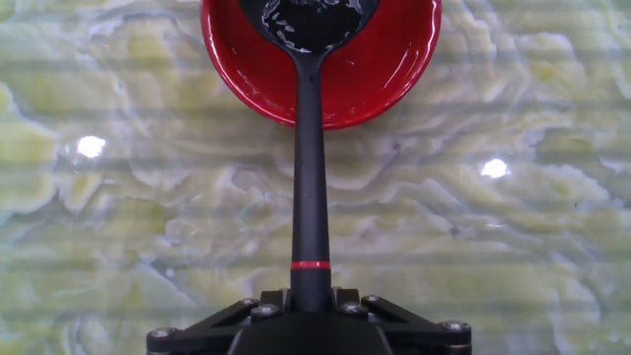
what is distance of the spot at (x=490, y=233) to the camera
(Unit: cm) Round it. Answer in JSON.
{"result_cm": 36}
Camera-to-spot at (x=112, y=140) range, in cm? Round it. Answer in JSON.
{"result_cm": 36}
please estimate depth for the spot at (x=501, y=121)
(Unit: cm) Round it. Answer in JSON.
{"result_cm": 36}
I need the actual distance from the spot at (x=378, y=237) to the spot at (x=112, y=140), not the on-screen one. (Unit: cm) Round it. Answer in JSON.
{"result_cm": 23}
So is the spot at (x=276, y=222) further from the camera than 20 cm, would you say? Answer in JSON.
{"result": true}
